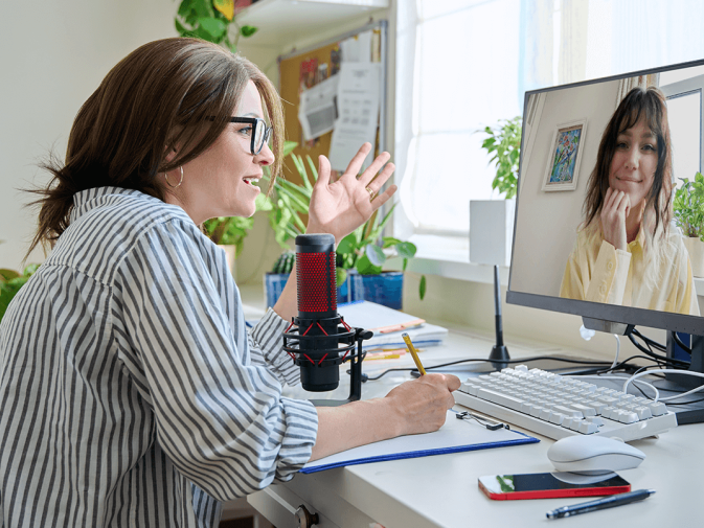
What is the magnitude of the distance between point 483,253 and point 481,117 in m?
0.54

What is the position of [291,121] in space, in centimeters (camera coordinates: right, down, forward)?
(-23, -53, 282)

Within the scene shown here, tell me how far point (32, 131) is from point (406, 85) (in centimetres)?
120

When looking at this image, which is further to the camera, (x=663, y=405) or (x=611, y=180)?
(x=611, y=180)

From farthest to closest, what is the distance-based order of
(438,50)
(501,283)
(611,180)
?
(438,50) > (501,283) > (611,180)

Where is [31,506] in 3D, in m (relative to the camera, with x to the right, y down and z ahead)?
(-0.34, 0.26, 0.82)

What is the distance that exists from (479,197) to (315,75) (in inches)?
35.6

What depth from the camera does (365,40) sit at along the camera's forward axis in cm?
235

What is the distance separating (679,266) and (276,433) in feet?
2.00

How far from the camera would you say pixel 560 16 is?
5.49ft

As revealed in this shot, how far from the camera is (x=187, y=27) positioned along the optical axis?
8.64 ft

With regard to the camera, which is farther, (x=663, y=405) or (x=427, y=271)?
(x=427, y=271)

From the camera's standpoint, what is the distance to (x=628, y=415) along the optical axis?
89cm

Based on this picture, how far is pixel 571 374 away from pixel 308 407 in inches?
23.6

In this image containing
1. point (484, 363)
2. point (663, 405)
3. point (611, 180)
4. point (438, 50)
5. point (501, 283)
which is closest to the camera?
point (663, 405)

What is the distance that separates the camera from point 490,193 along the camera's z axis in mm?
1982

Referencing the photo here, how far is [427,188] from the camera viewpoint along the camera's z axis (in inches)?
86.9

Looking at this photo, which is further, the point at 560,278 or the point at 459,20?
the point at 459,20

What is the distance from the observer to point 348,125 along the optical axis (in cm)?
243

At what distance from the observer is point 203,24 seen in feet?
8.07

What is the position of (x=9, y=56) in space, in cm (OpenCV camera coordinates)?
(-106, -64, 238)

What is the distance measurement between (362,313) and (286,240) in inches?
32.6

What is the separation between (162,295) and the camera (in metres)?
0.75
